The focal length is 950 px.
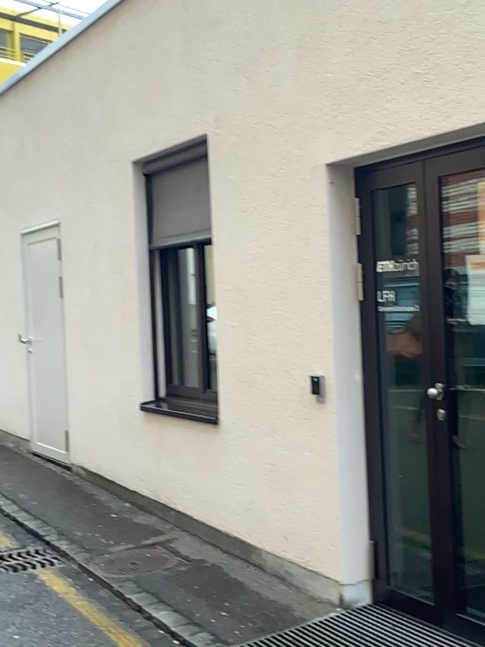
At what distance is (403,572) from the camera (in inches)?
178

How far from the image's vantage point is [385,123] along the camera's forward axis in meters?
4.13

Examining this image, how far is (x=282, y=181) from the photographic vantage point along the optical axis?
488 centimetres

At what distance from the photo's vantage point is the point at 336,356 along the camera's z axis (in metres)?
4.69
